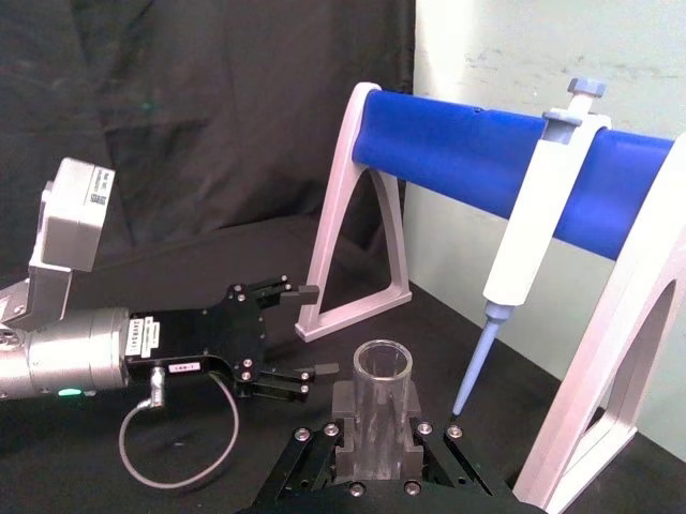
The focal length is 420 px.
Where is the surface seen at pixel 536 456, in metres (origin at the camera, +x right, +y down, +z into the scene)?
(0.132, 0.135, 0.285)

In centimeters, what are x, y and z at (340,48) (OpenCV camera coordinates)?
(-0.3, -35.2, 70.5)

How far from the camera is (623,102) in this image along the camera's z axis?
0.591 m

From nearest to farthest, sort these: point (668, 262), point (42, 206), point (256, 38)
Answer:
point (42, 206), point (668, 262), point (256, 38)

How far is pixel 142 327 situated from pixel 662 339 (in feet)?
1.230

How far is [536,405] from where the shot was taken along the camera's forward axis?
424 mm

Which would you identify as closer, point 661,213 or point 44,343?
point 661,213

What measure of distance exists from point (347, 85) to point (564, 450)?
2.137 ft

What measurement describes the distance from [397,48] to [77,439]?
2.409ft

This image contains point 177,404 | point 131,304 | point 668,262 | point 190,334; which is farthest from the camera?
point 131,304

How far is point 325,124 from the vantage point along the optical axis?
756 mm

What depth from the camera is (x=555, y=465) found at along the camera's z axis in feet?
0.898

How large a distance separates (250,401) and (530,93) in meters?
0.648

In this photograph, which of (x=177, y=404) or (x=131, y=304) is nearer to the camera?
(x=177, y=404)

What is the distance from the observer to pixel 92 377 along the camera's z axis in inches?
11.04

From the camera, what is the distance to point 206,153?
687 millimetres

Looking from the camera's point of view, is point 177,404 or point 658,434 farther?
point 658,434

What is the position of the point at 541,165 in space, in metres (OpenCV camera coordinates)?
(0.115, -0.053, 0.242)

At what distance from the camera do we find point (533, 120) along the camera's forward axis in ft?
0.923

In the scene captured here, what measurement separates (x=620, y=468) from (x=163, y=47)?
72.1cm

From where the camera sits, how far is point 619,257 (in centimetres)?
23.5

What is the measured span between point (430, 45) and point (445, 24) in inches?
2.05

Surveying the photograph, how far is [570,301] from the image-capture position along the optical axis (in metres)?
0.751
